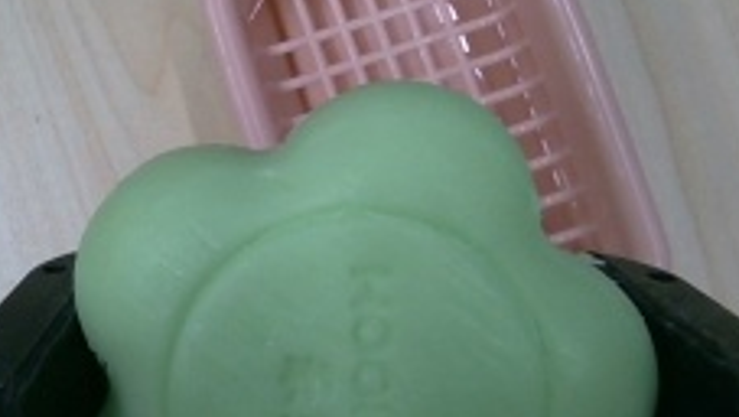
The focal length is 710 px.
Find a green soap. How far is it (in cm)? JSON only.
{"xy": [379, 363], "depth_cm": 6.4}
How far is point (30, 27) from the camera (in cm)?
20.2
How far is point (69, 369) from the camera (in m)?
0.074
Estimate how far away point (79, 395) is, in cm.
7.7
